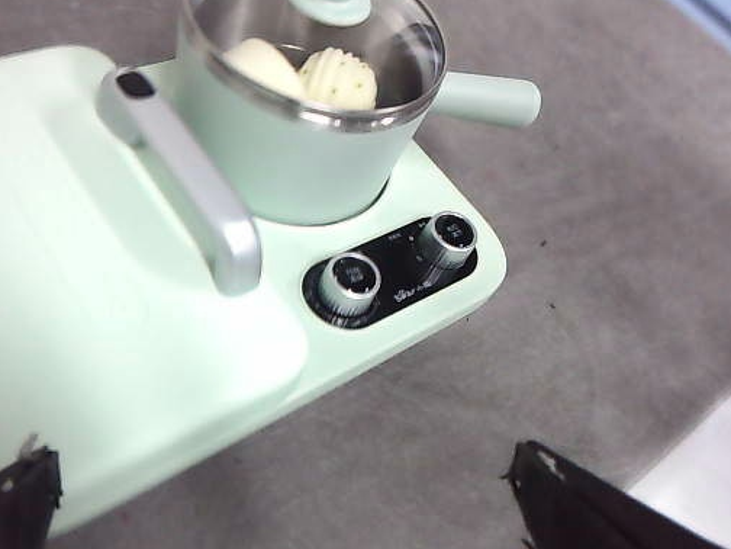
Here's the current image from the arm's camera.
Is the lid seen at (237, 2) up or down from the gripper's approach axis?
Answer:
Up.
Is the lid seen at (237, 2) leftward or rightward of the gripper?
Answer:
Left.
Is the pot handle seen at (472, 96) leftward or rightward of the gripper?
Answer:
Right.
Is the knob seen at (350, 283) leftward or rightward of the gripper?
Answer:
Right.
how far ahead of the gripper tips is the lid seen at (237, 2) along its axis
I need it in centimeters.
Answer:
32.6 centimetres.
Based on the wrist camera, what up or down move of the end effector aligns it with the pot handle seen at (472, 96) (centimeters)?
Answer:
Up: 4.9 centimetres.
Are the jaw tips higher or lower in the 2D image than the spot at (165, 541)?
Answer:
Higher.
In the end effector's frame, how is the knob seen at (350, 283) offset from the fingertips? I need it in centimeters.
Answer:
Right: 3.4 centimetres, down: 4.7 centimetres, forward: 24.8 centimetres.
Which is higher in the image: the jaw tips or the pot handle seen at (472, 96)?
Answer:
The pot handle seen at (472, 96).
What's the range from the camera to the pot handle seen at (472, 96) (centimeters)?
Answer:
42.8 centimetres.
